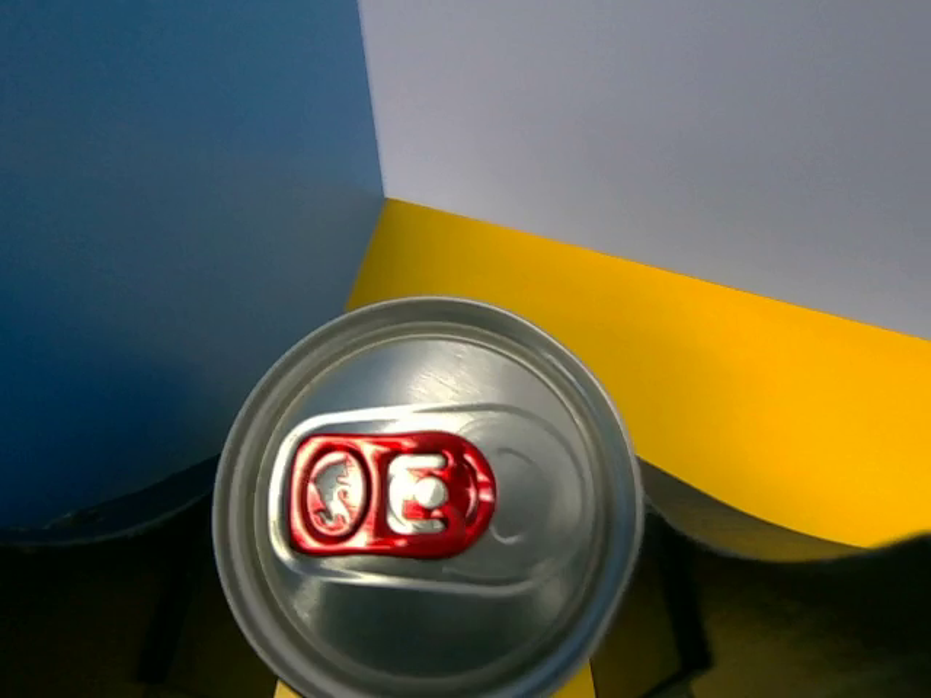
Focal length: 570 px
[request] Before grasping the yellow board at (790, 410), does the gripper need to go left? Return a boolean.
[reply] False
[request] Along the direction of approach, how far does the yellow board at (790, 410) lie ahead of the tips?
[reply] Approximately 3.9 centimetres
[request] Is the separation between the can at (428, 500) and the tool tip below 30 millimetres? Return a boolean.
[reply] False
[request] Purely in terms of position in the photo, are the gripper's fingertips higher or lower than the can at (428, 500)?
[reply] Higher
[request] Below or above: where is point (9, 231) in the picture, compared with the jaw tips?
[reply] Above
